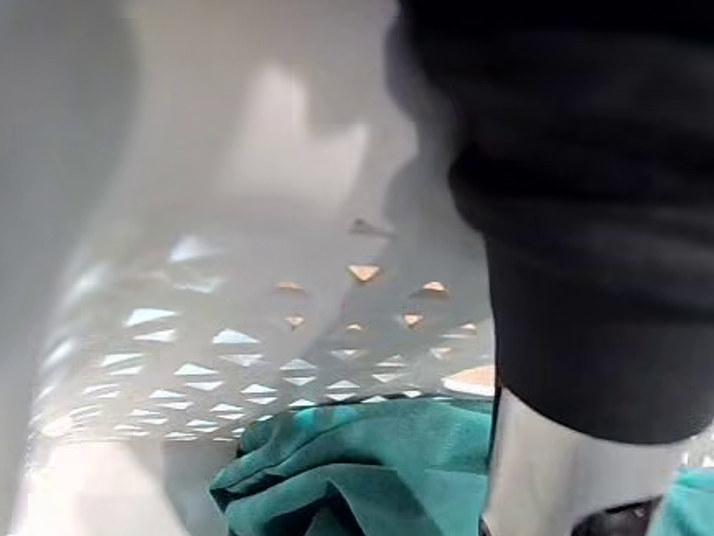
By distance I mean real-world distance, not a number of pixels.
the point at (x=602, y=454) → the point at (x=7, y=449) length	10.8 cm
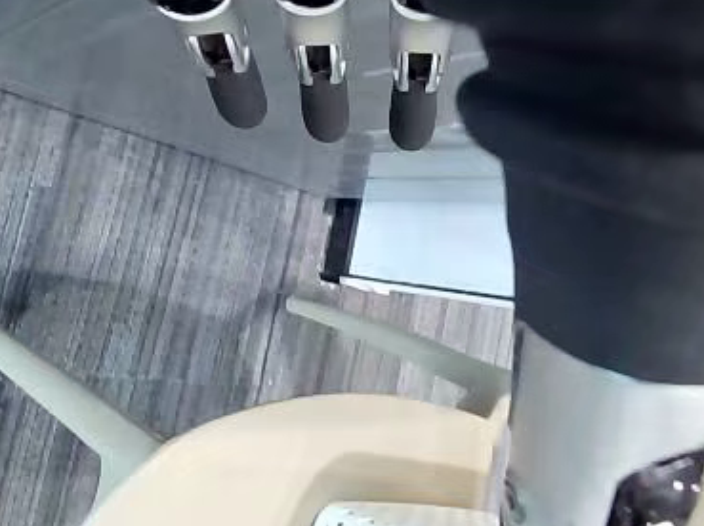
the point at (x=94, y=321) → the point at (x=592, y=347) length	66.9 cm
